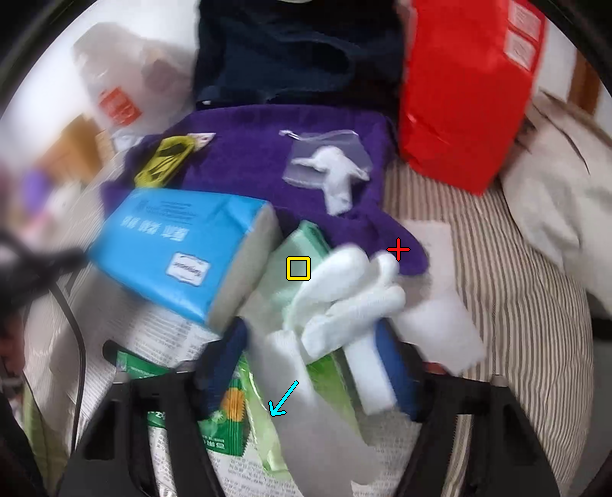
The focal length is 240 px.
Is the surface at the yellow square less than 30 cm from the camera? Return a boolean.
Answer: true
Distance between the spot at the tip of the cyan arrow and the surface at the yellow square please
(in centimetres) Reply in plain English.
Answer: Around 9.1 cm, point to point.
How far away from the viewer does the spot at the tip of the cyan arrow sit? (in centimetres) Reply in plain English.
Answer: Depth: 9.1 cm.
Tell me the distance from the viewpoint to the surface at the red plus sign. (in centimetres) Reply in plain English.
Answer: It's 16.2 cm away.
